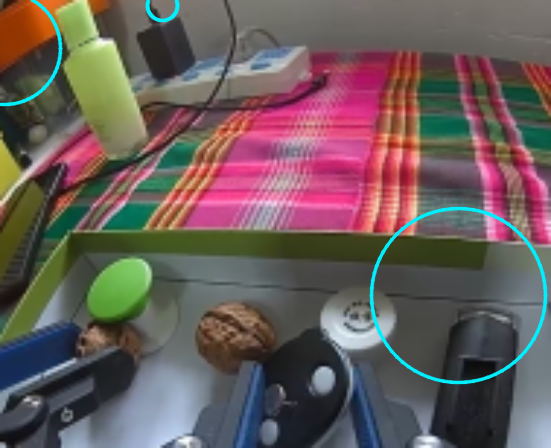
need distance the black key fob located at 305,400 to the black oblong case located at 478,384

about 5.3 centimetres

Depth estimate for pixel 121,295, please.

about 14.4 centimetres

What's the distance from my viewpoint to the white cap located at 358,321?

about 12.3 centimetres

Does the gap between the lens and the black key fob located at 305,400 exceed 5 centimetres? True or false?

true

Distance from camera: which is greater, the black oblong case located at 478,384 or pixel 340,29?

pixel 340,29

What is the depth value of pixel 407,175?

about 20.3 centimetres

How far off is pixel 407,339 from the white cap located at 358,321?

about 2.5 centimetres

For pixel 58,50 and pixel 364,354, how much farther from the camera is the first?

about 32.1 centimetres

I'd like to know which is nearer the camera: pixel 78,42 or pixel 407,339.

pixel 407,339

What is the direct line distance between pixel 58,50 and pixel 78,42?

about 25.7 centimetres

